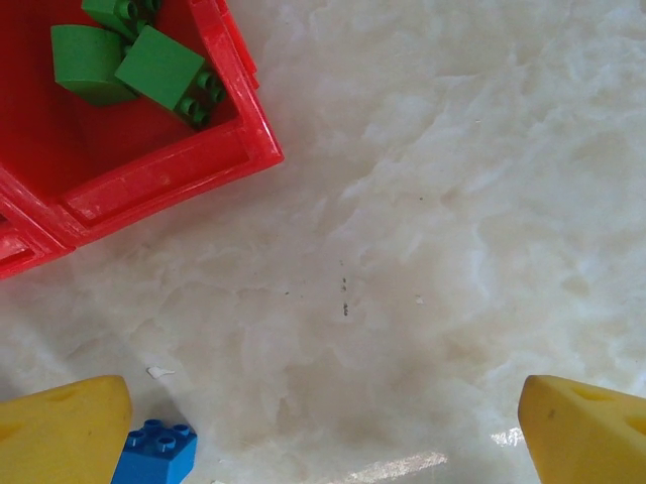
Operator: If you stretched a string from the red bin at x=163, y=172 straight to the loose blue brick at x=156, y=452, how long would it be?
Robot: Looks like 138 mm.
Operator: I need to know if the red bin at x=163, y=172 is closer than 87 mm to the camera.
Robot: no
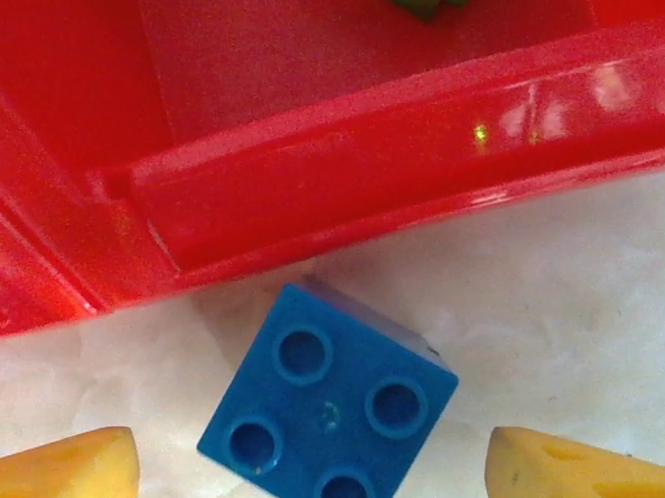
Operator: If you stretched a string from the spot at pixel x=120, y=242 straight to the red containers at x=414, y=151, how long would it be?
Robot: Looks like 47 mm.
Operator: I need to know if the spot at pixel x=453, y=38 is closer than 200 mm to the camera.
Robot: yes
